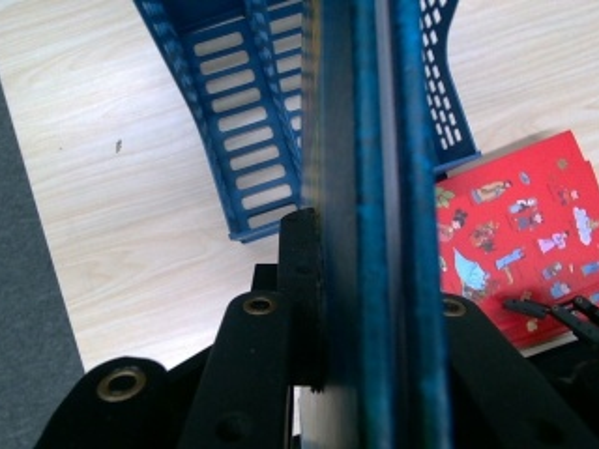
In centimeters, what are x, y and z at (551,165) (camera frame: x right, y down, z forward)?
(27.5, -6.4, 44.3)

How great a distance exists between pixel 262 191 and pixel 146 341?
0.710 feet

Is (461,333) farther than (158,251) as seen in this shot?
No

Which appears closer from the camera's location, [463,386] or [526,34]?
[463,386]

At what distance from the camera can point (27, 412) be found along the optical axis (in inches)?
40.42

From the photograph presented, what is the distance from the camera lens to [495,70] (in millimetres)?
486

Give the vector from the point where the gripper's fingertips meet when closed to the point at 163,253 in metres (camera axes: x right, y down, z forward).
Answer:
(-0.166, 0.027, 0.353)

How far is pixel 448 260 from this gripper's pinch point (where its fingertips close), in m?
0.362

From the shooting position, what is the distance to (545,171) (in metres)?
0.443

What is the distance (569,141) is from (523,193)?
3.03 inches

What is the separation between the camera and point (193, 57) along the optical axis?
0.473 metres

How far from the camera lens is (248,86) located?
47.2cm

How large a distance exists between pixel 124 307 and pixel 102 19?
0.340 m

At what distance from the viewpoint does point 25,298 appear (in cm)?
104.0

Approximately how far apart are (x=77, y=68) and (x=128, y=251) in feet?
0.737

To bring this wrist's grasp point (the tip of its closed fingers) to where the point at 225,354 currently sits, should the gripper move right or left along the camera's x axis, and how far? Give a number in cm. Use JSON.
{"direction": "left", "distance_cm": 2.1}

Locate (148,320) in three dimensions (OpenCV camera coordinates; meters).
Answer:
(-0.172, 0.110, 0.461)

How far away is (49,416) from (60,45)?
3.177 feet

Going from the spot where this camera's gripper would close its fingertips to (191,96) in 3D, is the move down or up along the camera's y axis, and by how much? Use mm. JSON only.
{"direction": "up", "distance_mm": 129}

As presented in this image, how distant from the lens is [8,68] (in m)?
0.468

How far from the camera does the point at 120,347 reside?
45.8 cm

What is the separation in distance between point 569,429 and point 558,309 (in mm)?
416

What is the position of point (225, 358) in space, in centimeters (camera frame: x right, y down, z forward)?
(-1.2, 2.1, 6.4)

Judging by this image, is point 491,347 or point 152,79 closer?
point 491,347

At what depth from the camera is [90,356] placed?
17.96 inches

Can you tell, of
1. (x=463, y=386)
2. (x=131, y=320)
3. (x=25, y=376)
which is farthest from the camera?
(x=25, y=376)

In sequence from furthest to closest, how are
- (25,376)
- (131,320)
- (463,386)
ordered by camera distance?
(25,376) → (131,320) → (463,386)
